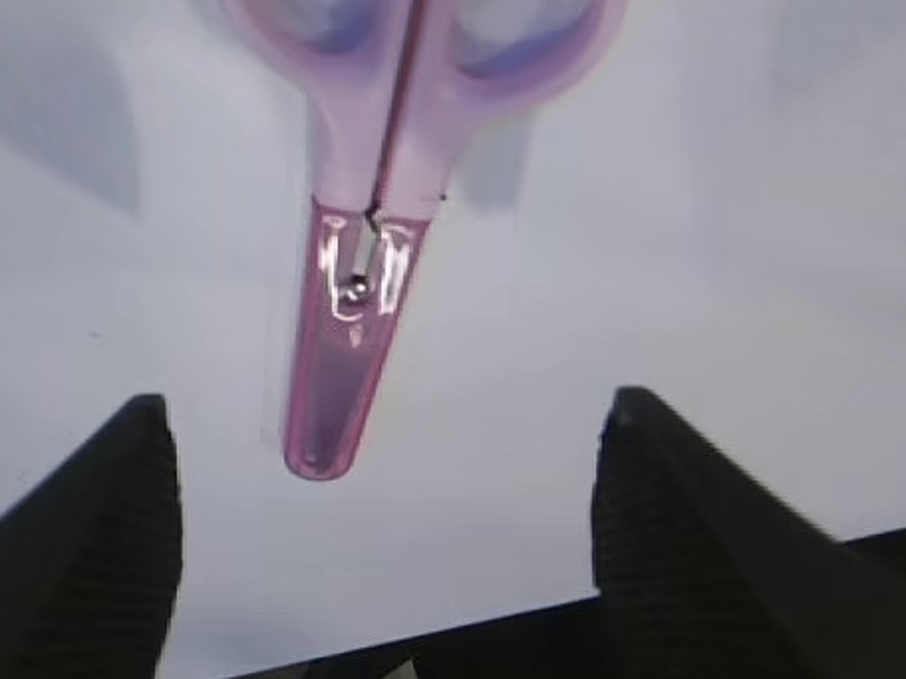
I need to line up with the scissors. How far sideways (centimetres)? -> Right 0.3 centimetres.
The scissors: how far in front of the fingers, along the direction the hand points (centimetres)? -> 3.1 centimetres.
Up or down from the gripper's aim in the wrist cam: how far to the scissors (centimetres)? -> Up 3.1 centimetres.
